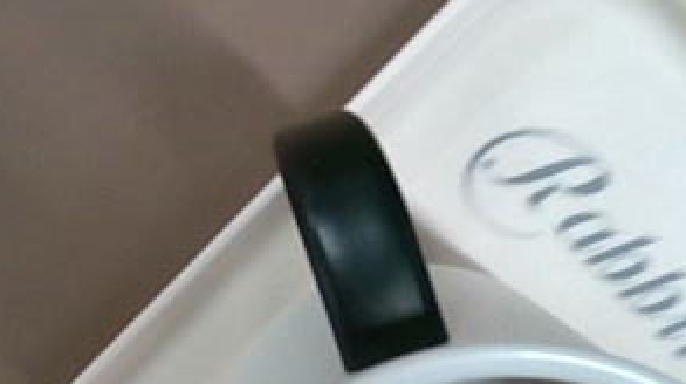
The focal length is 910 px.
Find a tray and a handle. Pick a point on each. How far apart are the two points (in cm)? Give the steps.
Tray: at (595, 148), depth ≈ 20.1 cm
Handle: at (352, 218), depth ≈ 12.6 cm
Gap in the image plane ≈ 6.5 cm
Depth gap = 20.1 − 12.6 = 7.5 cm
Distance = √(gap in the image plane² + depth gap²) = √(6.5² + 7.5²) = 9.9 cm
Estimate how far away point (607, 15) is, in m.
0.194
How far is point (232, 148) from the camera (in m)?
0.211
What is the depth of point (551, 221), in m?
0.205
